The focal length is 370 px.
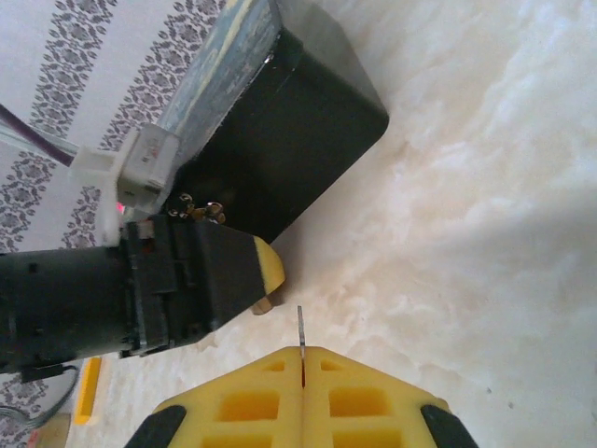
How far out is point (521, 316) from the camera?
0.13 m

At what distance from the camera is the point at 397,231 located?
18.9 centimetres

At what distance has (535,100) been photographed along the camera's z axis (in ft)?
0.50

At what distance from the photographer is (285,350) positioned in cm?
8.7

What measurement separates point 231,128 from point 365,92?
8.1 centimetres

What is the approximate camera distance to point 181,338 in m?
0.18

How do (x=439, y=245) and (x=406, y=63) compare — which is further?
(x=406, y=63)

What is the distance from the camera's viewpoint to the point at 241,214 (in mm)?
252

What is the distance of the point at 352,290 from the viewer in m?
0.20

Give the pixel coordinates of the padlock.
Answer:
(264, 305)

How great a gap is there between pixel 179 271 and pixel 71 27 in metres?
0.58

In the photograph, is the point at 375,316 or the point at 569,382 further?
the point at 375,316

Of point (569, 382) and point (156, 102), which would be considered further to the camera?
point (156, 102)

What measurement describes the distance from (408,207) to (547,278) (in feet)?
0.24

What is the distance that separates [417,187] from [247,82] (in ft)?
0.33

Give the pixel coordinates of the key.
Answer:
[300,327]

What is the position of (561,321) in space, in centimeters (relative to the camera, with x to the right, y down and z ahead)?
(8.7, 3.1, 12.0)

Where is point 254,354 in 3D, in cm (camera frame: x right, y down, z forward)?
(-3.1, 8.7, 25.2)

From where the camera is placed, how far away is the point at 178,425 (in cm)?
5.9
